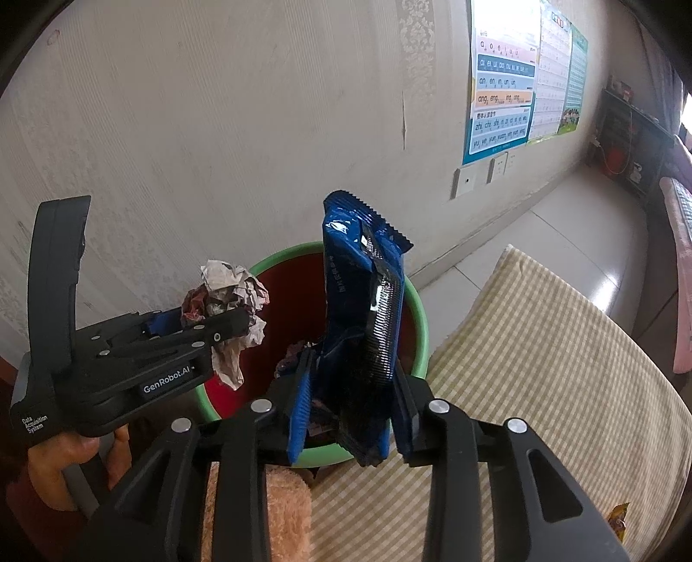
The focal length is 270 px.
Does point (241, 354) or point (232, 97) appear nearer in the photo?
point (232, 97)

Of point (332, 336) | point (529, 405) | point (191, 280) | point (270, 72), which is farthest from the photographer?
point (191, 280)

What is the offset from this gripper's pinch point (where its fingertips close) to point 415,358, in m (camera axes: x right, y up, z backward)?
(0.058, -0.020, -0.090)

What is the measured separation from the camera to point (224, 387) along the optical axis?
27.4 cm

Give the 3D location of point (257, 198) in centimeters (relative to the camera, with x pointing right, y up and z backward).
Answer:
(-12.7, 13.3, -34.9)

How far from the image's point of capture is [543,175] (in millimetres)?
888

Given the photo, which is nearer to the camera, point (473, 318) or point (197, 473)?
point (197, 473)

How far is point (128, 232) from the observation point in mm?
258

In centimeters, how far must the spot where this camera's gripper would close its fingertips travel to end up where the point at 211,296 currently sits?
11.1

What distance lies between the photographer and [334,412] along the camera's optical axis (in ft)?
0.361

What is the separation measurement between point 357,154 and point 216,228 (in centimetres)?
24.7

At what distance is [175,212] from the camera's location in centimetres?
28.8

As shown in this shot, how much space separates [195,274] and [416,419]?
39.7 centimetres

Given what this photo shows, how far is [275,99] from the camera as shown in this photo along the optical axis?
26.0cm

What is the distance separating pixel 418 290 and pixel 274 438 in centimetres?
79.7

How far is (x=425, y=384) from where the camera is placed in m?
0.089

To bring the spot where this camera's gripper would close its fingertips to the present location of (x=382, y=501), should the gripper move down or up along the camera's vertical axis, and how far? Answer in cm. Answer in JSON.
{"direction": "down", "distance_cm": 14.2}

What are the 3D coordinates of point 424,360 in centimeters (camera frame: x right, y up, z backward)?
(6.7, -5.8, -21.6)

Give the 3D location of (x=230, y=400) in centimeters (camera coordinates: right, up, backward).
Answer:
(-13.4, -12.6, -26.9)

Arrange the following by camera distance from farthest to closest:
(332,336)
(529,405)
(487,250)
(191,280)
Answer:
(487,250) > (191,280) > (529,405) > (332,336)

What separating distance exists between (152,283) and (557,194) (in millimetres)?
1722

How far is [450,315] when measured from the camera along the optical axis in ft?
2.520

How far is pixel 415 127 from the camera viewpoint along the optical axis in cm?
40.4

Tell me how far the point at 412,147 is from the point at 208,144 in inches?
13.87

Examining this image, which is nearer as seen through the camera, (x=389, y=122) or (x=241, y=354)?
(x=241, y=354)

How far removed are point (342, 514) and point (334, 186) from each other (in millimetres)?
435

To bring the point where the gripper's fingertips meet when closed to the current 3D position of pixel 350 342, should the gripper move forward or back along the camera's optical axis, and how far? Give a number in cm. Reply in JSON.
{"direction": "back", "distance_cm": 3.1}
